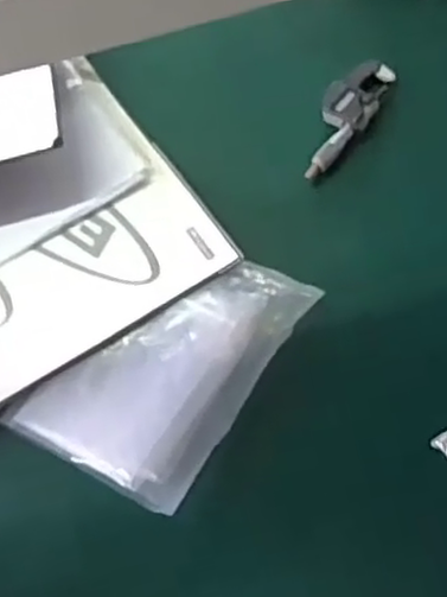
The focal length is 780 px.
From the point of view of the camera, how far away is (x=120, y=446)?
66.9 cm

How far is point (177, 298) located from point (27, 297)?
0.15 metres

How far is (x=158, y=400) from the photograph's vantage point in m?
0.69

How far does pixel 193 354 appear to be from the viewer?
0.70 meters

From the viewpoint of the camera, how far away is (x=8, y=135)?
2.602ft

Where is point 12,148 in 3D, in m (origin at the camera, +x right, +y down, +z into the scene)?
(-0.194, -0.136, 0.785)

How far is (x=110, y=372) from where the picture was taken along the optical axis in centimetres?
71.2

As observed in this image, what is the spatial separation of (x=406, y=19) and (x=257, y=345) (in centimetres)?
47.0

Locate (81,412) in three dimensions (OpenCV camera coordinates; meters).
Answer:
(-0.122, 0.101, 0.696)

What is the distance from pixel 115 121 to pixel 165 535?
1.441ft

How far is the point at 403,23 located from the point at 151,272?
0.45 m

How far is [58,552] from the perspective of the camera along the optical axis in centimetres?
76.4

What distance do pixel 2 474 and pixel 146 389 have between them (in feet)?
0.58

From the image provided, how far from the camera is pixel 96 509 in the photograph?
2.567ft

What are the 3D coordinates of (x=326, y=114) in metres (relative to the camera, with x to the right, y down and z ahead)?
(0.110, -0.190, 0.838)

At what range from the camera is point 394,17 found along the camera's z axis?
94.1cm

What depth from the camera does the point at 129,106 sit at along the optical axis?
904 mm
